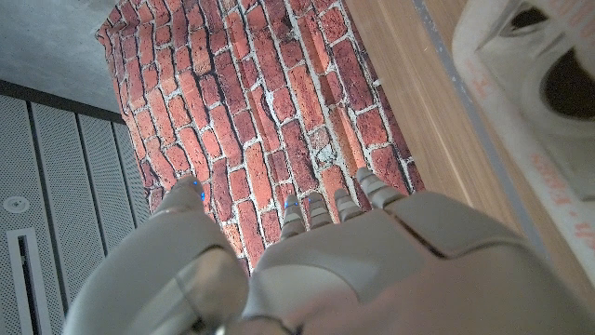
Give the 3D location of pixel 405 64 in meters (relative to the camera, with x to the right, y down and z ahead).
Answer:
(0.198, -0.175, 0.363)

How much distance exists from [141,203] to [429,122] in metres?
1.718

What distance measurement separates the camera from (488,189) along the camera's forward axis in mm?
271

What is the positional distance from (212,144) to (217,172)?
8.7 cm

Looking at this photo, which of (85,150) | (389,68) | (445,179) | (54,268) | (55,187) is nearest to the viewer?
(445,179)

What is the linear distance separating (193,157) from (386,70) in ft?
2.037

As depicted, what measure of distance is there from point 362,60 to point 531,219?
466 mm

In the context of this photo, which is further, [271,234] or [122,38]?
[122,38]

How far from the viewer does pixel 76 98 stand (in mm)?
1295

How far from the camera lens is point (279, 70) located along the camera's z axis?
0.616 m

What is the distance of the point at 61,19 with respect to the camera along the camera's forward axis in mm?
908

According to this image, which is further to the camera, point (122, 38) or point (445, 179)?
point (122, 38)

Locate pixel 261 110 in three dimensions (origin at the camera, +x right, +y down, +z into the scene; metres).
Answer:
(-0.095, -0.176, 0.632)

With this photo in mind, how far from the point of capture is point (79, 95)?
1284 millimetres

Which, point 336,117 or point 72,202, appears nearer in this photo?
point 336,117

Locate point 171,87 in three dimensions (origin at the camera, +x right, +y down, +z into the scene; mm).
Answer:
(-408, -263, 696)

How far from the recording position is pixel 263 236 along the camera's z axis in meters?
0.604

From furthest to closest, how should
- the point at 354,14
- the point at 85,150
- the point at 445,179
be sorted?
the point at 85,150 → the point at 354,14 → the point at 445,179

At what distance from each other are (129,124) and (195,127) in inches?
10.81

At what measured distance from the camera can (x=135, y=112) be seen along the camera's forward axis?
28.88 inches

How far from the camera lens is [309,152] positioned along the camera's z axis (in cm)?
58.1

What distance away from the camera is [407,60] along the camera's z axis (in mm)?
351

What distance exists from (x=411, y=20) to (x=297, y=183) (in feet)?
1.306
